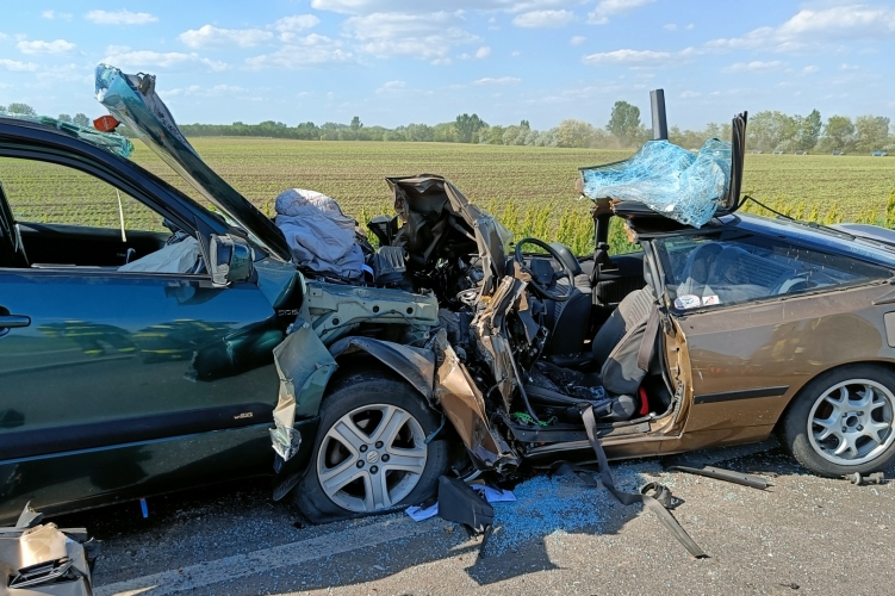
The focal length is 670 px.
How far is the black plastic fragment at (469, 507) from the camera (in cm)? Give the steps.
Edges: (438, 493), (493, 517)
True span ≈ 30.5 cm
Span in pixels = √((493 - 438)² + (517 - 493)²) = 60 px
Depth = focal length × true span / span in pixels = 670 × 30.5 / 60 = 340.6 cm
